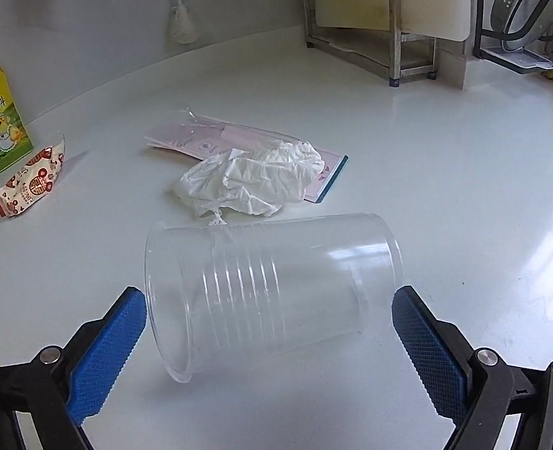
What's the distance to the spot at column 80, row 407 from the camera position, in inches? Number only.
2.2
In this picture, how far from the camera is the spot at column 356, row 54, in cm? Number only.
35.5
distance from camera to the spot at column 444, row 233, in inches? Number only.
6.7
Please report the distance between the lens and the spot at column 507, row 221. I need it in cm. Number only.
16.8
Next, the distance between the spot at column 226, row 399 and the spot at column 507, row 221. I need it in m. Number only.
0.204
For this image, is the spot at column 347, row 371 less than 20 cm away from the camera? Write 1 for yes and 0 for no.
1
